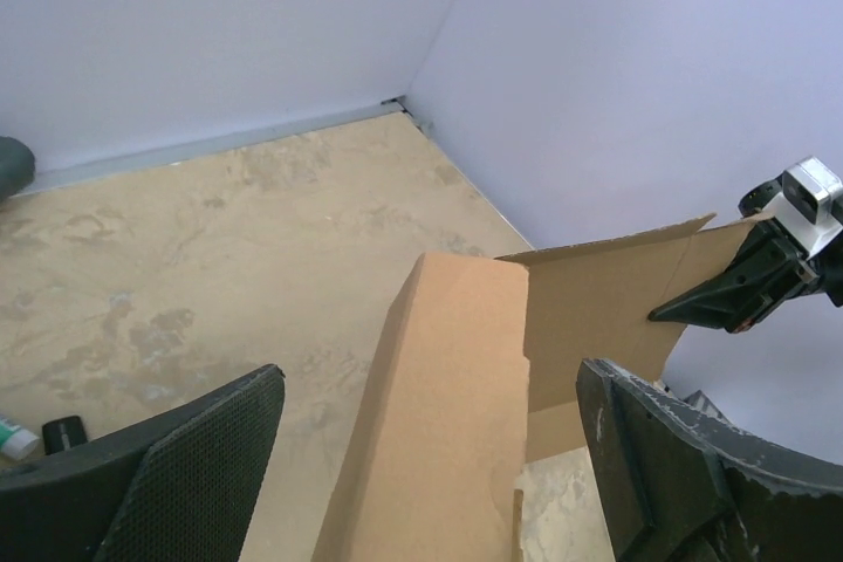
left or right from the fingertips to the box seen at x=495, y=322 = Right
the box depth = 10.0 inches
